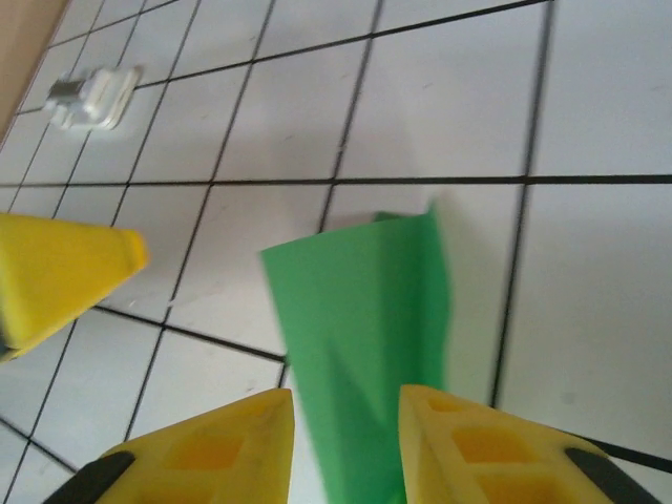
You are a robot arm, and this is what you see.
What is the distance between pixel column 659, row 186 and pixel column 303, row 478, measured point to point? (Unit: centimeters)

18.9 centimeters

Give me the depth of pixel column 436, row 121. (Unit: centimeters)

21.3 centimeters

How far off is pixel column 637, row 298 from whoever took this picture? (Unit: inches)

5.8 inches

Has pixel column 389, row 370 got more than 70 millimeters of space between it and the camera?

Yes

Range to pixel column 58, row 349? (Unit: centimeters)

31.3 centimeters

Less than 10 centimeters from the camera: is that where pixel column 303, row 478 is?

No

